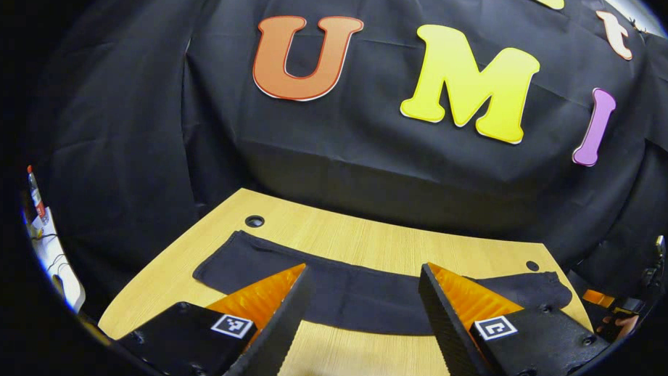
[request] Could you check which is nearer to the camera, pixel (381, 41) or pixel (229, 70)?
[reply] pixel (381, 41)
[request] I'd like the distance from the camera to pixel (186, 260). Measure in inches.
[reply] roughly 16.2 inches
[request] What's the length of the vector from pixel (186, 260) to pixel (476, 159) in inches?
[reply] roughly 30.4 inches
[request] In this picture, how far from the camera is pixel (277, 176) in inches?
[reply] roughly 28.3 inches
